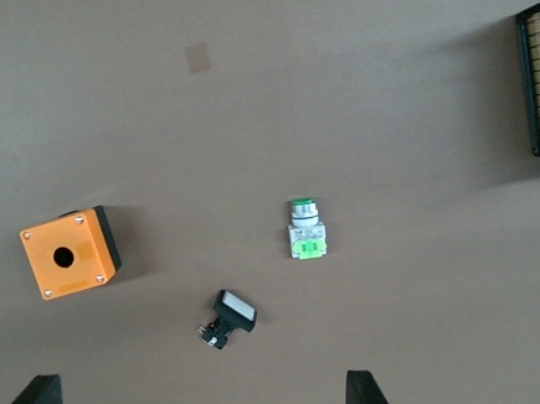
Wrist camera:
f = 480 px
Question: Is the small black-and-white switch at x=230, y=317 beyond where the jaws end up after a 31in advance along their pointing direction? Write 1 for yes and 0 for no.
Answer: 0

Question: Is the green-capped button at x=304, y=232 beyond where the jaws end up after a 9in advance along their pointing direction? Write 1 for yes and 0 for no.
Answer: 1

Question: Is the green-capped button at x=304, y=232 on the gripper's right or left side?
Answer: Right.

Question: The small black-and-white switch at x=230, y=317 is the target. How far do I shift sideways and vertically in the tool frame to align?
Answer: 0.1in to the right, 3.8in down.

